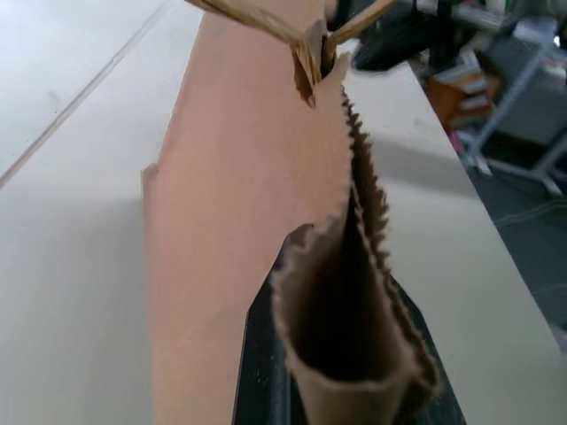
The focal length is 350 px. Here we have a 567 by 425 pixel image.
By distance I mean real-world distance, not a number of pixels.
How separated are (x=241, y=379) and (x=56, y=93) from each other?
32.1 cm

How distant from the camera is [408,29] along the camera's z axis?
0.24 meters

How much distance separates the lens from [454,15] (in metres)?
0.24

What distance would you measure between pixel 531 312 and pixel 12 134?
397mm

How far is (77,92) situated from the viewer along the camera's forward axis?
297 millimetres

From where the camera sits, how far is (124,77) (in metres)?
0.33

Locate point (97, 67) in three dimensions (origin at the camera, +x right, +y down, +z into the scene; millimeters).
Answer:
(-178, -140, 332)

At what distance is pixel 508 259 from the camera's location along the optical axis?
0.965 ft

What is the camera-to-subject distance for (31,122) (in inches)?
10.19

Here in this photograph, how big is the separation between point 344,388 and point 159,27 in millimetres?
488

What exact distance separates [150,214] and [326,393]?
19.3 centimetres

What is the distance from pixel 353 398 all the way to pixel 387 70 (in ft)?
0.82

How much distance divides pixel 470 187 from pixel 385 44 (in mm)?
188

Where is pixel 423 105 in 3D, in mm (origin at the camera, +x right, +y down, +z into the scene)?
(184, -144, 464)

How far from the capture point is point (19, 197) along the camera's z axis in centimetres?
21.4

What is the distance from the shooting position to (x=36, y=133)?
253mm

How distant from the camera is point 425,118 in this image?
1.444 feet

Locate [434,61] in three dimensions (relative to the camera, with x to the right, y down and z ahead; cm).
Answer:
(10.9, -11.2, 25.6)
